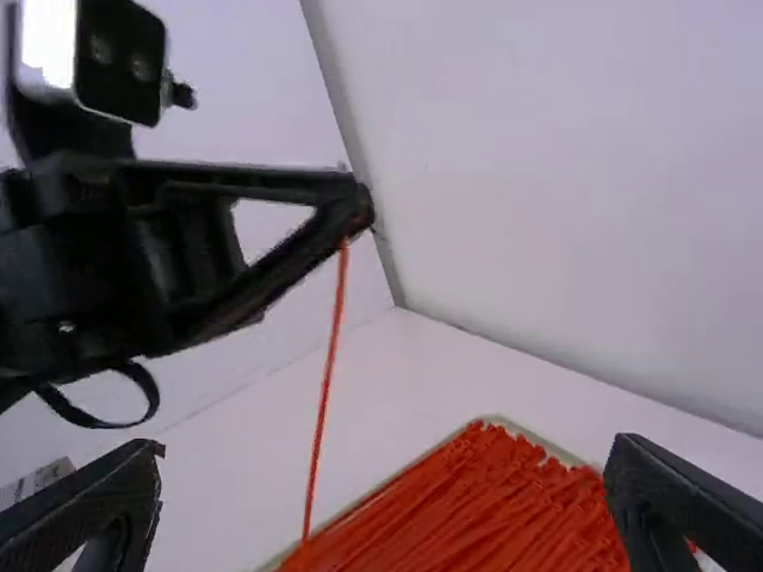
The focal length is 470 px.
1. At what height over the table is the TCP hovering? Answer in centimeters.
31.1 centimeters.
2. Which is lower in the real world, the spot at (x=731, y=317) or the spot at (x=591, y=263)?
The spot at (x=731, y=317).
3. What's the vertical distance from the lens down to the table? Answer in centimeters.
37.5 centimeters.
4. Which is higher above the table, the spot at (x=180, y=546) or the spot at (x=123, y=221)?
The spot at (x=123, y=221).
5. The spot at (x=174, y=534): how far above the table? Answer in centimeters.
0.0 centimeters.
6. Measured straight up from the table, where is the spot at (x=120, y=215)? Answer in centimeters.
36.8 centimeters.
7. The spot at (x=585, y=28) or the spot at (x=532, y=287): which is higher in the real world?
The spot at (x=585, y=28).
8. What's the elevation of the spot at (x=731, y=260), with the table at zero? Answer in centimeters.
16.9 centimeters.
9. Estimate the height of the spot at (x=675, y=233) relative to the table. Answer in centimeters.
19.1 centimeters.
